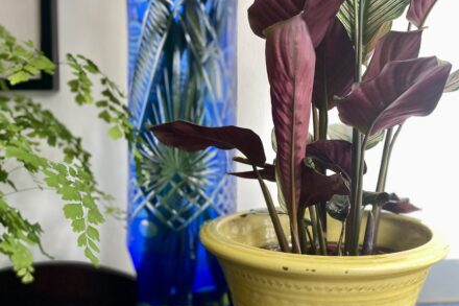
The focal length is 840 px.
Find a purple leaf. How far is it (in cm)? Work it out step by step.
Location: (291, 101)
Opposite edges: (291, 18), (293, 233)
Size in pixels = √((293 - 291)² + (233 - 18)²) = 215 px
Physical size ≈ 12.4 cm
Distance = focal length × physical size / size in pixels = 840 × 12.4 / 215 = 48.4 cm
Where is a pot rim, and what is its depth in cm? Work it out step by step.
Location: (319, 264)
Opposite edges: (202, 243), (444, 256)
Size in pixels = √((444 - 202)² + (256 - 243)²) = 242 px
Physical size ≈ 14.6 cm
Distance = focal length × physical size / size in pixels = 840 × 14.6 / 242 = 50.7 cm
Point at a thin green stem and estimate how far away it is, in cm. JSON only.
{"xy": [358, 73], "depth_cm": 54.5}
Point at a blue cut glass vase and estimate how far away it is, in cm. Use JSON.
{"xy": [173, 92], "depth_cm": 65.4}
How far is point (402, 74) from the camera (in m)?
0.47
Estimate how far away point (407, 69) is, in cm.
46.4
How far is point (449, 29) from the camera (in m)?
0.84
